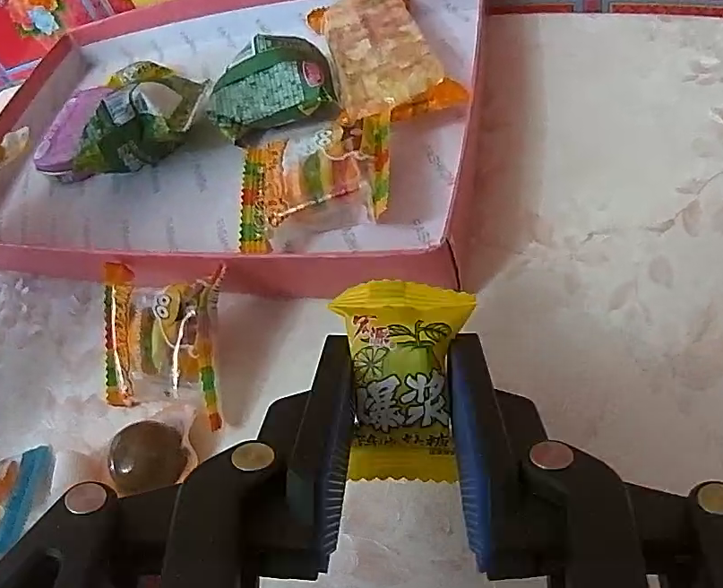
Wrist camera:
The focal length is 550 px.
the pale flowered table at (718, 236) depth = 153 mm.
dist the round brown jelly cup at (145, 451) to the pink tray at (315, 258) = 81 mm.
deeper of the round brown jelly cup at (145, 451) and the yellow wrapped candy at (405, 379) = The round brown jelly cup.
